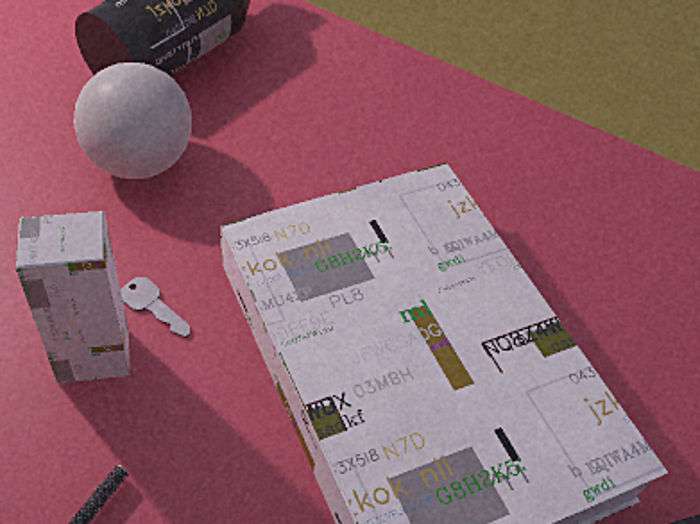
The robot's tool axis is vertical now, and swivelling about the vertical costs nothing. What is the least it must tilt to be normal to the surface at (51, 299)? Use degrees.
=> around 90°
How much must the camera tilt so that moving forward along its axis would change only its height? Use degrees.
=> around 38°
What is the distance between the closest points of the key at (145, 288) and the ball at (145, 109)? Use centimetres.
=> around 6.1 centimetres
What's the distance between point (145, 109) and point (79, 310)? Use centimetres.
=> around 13.2 centimetres
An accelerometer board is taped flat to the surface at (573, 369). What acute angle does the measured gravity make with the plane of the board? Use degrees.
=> around 90°
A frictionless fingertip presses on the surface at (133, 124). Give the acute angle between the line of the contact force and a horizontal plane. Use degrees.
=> around 40°
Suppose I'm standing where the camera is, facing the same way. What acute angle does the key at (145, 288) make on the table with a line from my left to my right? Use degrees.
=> around 40°
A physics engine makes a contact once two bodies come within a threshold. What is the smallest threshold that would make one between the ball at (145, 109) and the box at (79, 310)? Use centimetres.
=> around 8.8 centimetres
